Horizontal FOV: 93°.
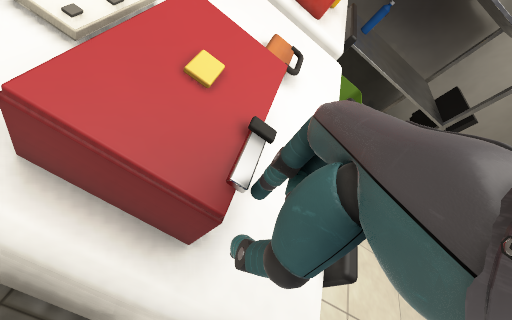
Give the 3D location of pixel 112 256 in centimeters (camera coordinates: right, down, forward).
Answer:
(-10.2, 6.8, 17.4)

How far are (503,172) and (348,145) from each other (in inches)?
1.63

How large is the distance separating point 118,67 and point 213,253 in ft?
0.53

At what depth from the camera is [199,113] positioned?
7.25 inches

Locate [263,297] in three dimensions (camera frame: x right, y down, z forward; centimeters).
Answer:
(0.7, 12.2, 21.8)

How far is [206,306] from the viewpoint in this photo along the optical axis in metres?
0.19

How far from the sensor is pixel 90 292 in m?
0.20

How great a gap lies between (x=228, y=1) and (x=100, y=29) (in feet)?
0.87

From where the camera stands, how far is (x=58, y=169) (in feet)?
0.55

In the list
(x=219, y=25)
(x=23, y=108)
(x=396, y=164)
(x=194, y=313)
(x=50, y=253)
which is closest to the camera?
(x=396, y=164)

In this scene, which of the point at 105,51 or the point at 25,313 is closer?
the point at 105,51

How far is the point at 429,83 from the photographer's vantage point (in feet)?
7.43

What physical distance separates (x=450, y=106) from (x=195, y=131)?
226.8 cm

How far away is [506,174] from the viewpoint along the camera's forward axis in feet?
0.17

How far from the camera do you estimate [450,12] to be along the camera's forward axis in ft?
6.14

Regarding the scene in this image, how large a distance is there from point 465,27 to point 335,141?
2.63 meters

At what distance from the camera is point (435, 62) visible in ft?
7.00

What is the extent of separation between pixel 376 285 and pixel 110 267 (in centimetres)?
175.5

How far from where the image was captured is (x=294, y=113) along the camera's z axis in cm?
38.8

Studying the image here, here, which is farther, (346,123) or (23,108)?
(23,108)

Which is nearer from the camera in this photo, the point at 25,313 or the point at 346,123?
the point at 346,123

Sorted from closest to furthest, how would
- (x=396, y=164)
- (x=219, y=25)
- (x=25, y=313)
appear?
(x=396, y=164), (x=219, y=25), (x=25, y=313)

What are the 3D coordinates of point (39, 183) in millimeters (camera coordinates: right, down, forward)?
(-151, 16, 171)
